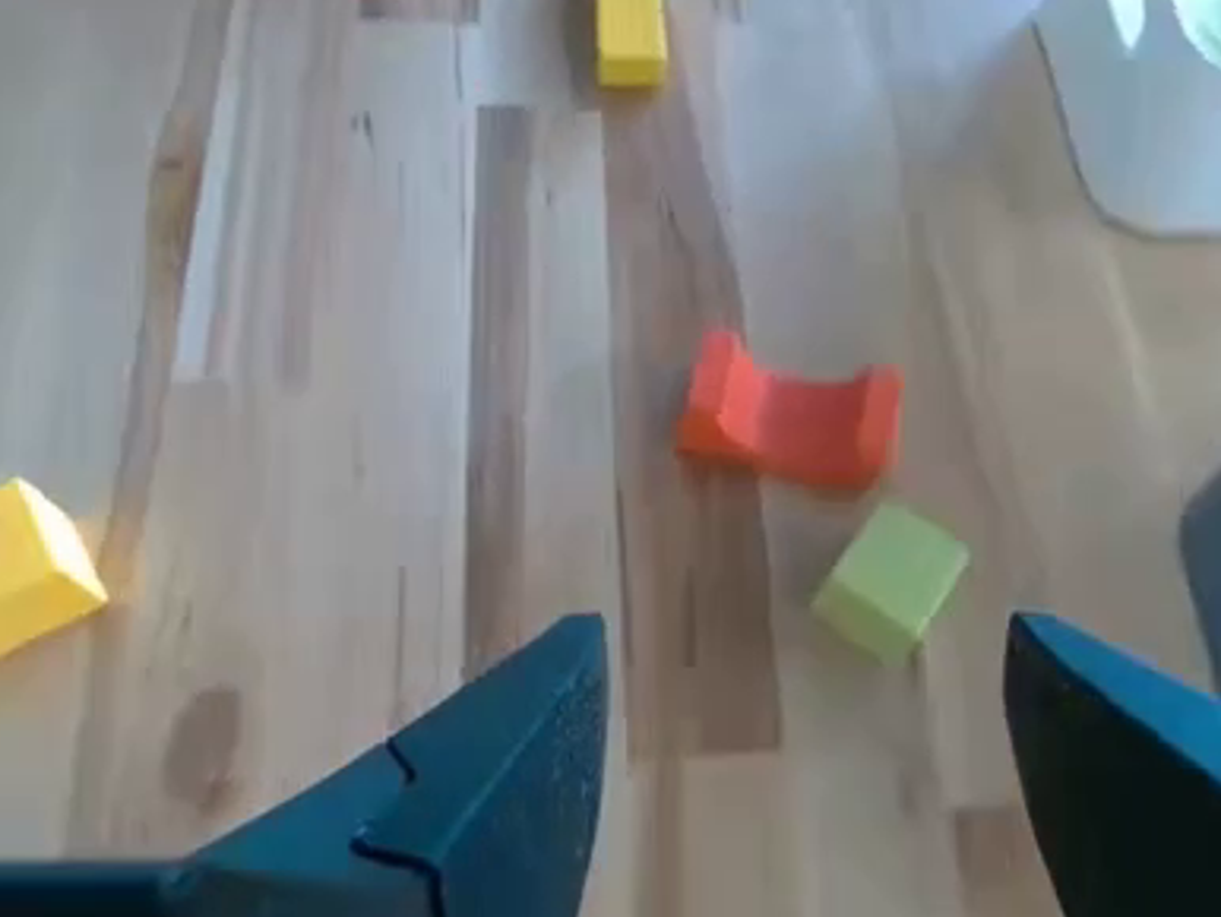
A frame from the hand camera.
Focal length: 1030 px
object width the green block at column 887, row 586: 30 millimeters
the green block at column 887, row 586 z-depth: 280 millimeters
